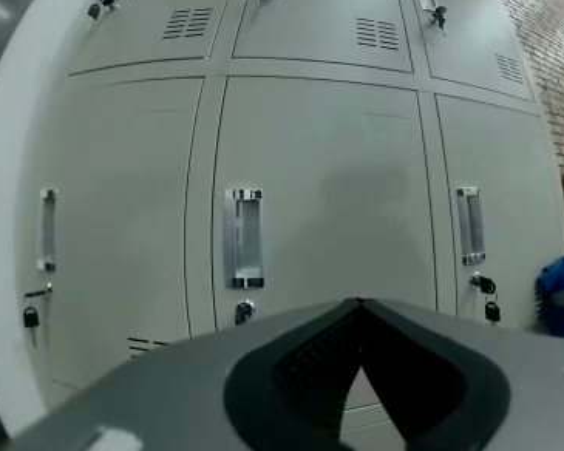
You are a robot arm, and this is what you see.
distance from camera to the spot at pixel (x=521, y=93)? ~23.6 cm.
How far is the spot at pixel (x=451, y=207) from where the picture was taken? ~24.6 cm.
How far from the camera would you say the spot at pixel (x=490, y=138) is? ~24.2 cm.
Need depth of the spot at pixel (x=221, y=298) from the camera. ~26.7 cm.
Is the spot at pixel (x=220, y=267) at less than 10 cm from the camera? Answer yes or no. No.
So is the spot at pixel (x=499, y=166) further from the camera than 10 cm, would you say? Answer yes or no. Yes.
